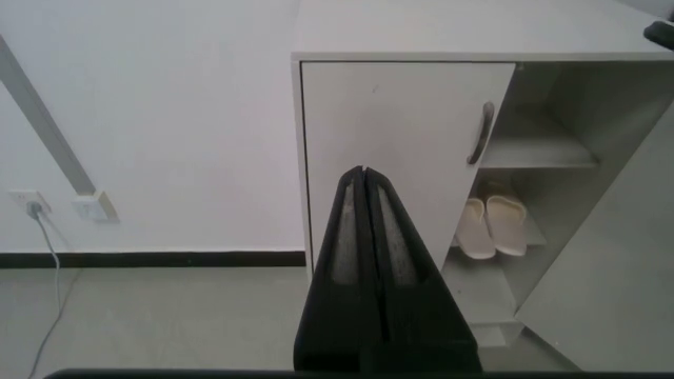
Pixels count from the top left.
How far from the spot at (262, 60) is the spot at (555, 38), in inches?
17.5 inches
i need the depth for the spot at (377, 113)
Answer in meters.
0.391 meters
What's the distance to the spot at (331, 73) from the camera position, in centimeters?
35.6 centimeters
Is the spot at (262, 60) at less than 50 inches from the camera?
yep
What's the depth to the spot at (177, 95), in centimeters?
66.0 centimeters
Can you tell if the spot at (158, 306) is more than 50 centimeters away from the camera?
yep
